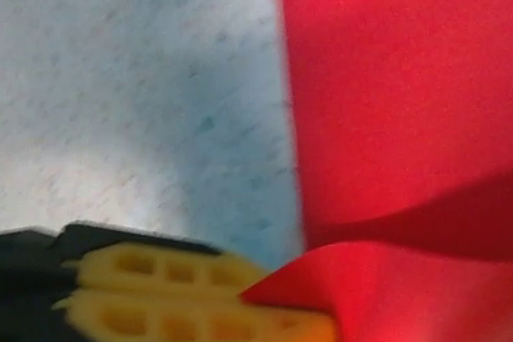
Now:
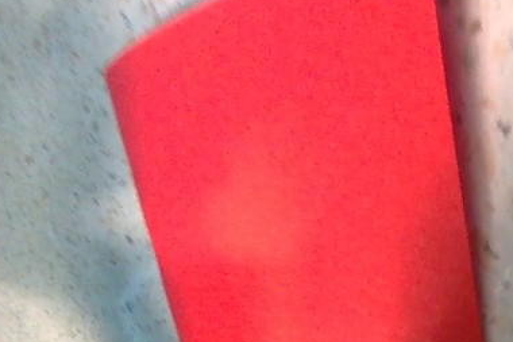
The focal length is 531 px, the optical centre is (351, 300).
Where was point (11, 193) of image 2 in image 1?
[62, 30]
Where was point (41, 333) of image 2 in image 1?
[80, 193]
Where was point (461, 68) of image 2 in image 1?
out of view
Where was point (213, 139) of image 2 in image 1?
out of view
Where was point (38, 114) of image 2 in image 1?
out of view
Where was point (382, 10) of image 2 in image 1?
out of view
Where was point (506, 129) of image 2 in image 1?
out of view
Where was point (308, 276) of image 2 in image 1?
out of view
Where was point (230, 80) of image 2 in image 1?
out of view
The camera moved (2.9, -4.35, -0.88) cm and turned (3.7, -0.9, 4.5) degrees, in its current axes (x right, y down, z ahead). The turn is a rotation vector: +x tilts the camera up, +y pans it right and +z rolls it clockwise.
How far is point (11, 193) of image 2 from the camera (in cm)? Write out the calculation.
Same point in image 1: (62, 30)
Lens distortion: small
Without the rotation = (62, 30) rotated by (-3.7, 0.9, -4.5) degrees = (63, 96)
Shift in y = 96 - 193 = -97 px
Pixels from centre = 96 - 300 = -204 px
Depth = (focal length * move down - pixels from centre * move ahead) / shift = (531 * (-4.35) - (-204) * (-0.88)) / (-97) = (-2309.85 - 179.52) / (-97) = -2489.37 / (-97) = 25.7 cm
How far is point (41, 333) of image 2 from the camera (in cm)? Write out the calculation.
Same point in image 1: (80, 193)
Lens distortion: small
Without the rotation = (80, 193) rotated by (-3.7, 0.9, -4.5) degrees = (87, 250)
Shift in y = 250 - 333 = -83 px
Pixels from centre = 250 - 300 = -50 px
Depth = (focal length * move down - pixels from centre * move ahead) / shift = (531 * (-4.35) - (-50) * (-0.88)) / (-83) = (-2309.85 - 44) / (-83) = -2353.85 / (-83) = 28.4 cm
